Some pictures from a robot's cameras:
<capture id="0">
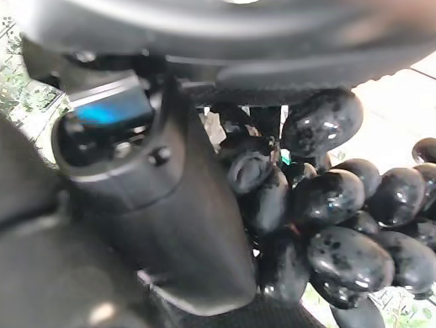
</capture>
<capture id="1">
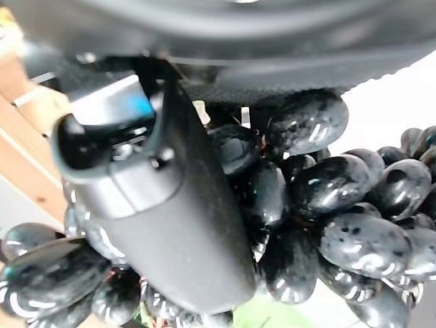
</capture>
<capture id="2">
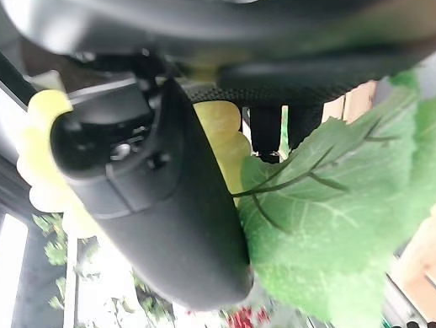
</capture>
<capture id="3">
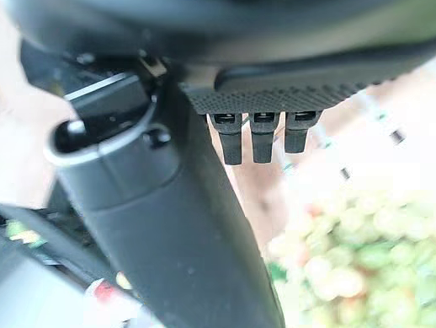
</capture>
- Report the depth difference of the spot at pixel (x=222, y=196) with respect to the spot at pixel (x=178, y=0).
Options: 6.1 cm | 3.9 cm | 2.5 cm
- 2.5 cm
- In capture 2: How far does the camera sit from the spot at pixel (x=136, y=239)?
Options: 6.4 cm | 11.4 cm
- 6.4 cm
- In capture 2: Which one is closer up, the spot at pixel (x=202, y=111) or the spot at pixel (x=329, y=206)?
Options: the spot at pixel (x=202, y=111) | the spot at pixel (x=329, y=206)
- the spot at pixel (x=329, y=206)
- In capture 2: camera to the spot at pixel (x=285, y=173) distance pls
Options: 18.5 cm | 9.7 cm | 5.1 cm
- 9.7 cm
